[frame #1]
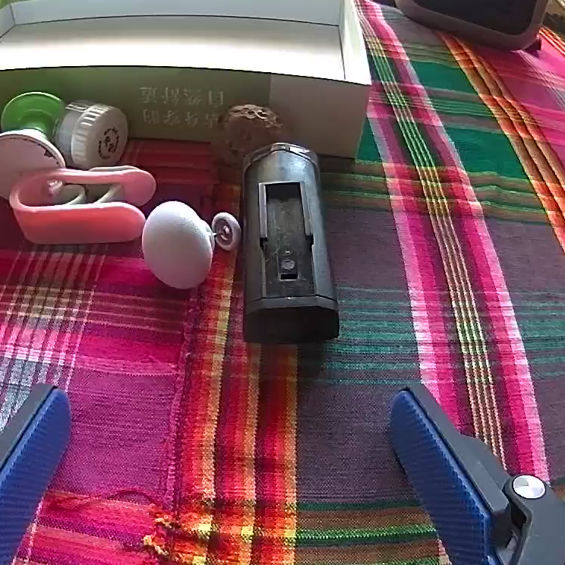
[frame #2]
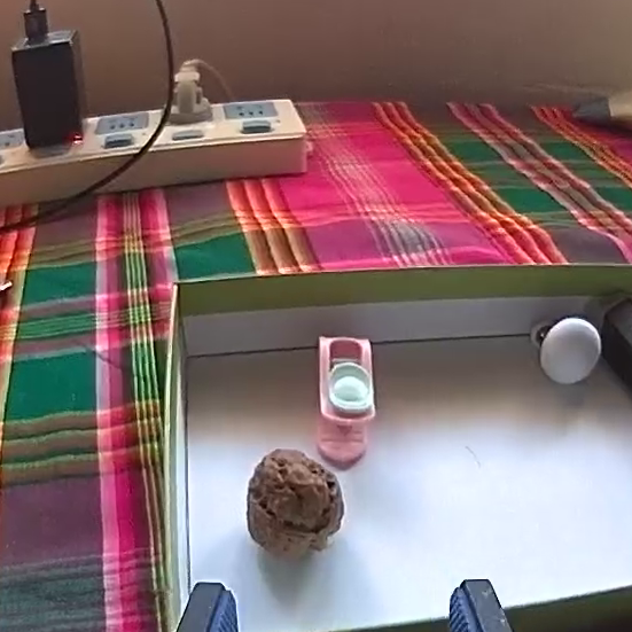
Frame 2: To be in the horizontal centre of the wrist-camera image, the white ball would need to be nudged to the left.
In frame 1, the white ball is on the left.
